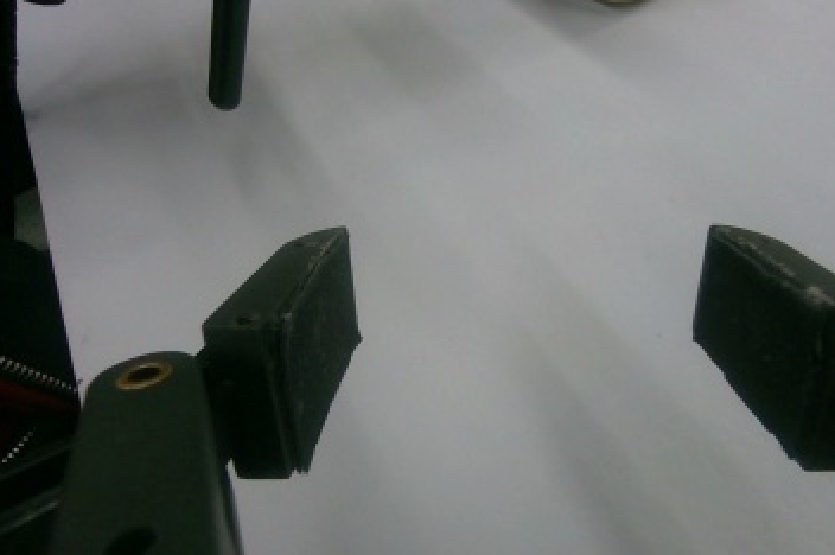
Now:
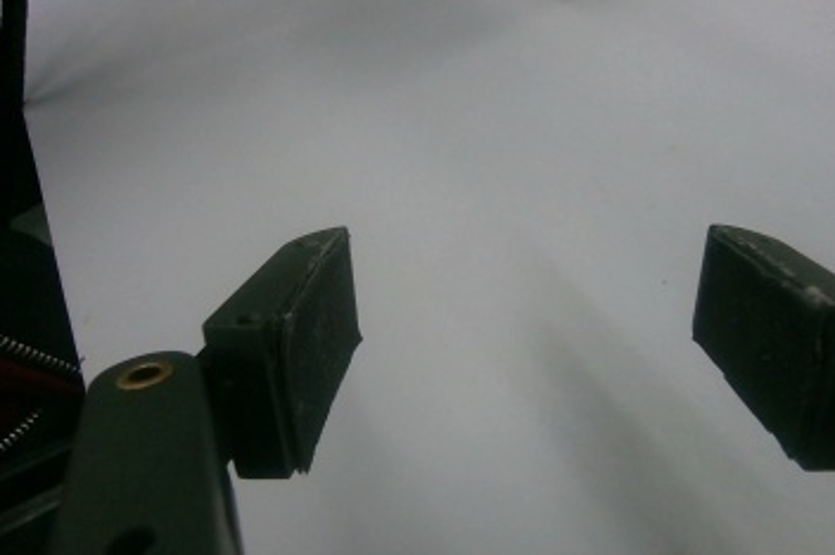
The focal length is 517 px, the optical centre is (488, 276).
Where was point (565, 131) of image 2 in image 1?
[566, 171]
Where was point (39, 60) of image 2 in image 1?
[38, 62]
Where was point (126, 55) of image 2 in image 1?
[128, 63]
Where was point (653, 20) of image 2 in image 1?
[655, 61]
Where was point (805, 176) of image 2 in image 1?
[795, 232]
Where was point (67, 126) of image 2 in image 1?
[66, 135]
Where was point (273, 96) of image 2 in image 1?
[277, 115]
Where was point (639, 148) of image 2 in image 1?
[637, 193]
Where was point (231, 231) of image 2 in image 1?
[232, 255]
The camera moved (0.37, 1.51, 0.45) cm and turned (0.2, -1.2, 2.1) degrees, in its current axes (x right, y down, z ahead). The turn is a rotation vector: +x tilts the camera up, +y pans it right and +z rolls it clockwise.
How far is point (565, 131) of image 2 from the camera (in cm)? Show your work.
Same point in image 1: (566, 171)
Lens distortion: small
Corrected for the turn = (566, 171) rotated by (-0.2, 1.2, -2.1) degrees = (573, 170)
Parallax in y = 170 − 131 = 39 px
Pixels from centre = 170 − 276 = -106 px
Depth = (focal length × move down − pixels from centre × move ahead) / parallax = (517 × 1.51 − (-106) × 0.45) / 39 = (780.67 − (-47.7)) / 39 = 828.37 / 39 = 21.2 cm
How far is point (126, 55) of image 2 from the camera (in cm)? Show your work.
Same point in image 1: (128, 63)
Lens distortion: small
Corrected for the turn = (128, 63) rotated by (-0.2, 1.2, -2.1) degrees = (137, 81)
Parallax in y = 81 − 55 = 26 px
Pixels from centre = 81 − 276 = -195 px
Depth = (focal length × move down − pixels from centre × move ahead) / parallax = (517 × 1.51 − (-195) × 0.45) / 26 = (780.67 − (-87.75)) / 26 = 868.42 / 26 = 33.4 cm
